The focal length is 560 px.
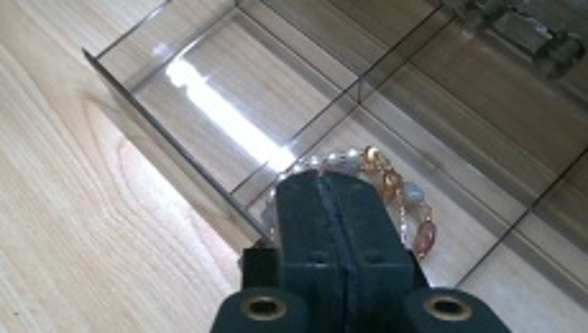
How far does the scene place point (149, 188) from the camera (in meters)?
0.21

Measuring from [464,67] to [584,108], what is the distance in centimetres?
4.6

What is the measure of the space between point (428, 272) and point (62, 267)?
0.421 feet

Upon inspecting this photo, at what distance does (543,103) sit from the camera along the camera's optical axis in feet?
0.69

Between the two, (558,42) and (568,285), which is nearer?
(558,42)

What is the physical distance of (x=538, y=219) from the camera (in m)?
0.19

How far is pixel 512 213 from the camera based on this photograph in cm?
19.4

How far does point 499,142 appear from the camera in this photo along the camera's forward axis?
20.7cm

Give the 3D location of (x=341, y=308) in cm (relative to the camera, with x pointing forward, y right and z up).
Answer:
(7.5, 0.6, -1.9)

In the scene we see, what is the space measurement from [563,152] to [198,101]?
0.455 feet

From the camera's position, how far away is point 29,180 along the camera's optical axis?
0.699 feet

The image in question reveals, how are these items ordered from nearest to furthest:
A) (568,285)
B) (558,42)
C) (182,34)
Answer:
1. (558,42)
2. (568,285)
3. (182,34)

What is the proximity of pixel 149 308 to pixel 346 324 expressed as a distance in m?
0.13

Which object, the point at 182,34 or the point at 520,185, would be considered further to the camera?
the point at 182,34

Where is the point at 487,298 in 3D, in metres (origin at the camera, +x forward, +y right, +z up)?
(0.182, 0.063, -0.043)

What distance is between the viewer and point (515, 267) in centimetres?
18.6

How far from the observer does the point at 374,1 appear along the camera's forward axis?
0.786 feet
